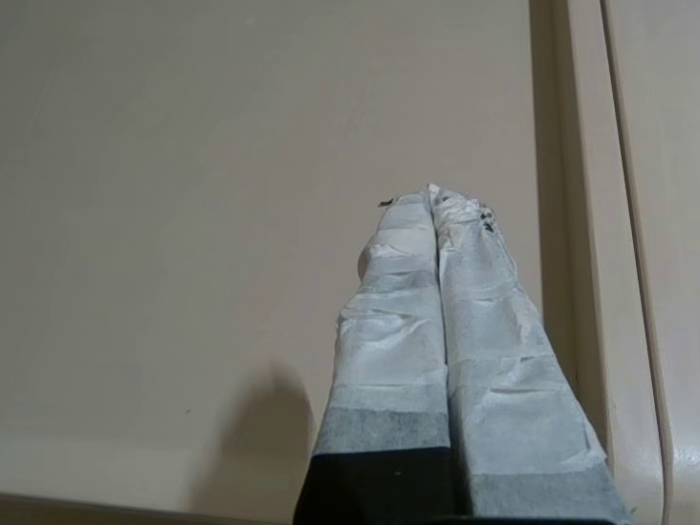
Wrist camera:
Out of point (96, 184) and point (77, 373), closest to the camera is point (77, 373).
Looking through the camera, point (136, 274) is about 9 in away.
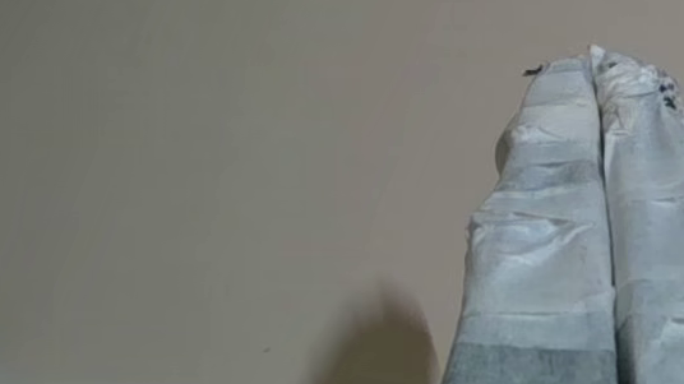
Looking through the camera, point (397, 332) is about 8 in away.
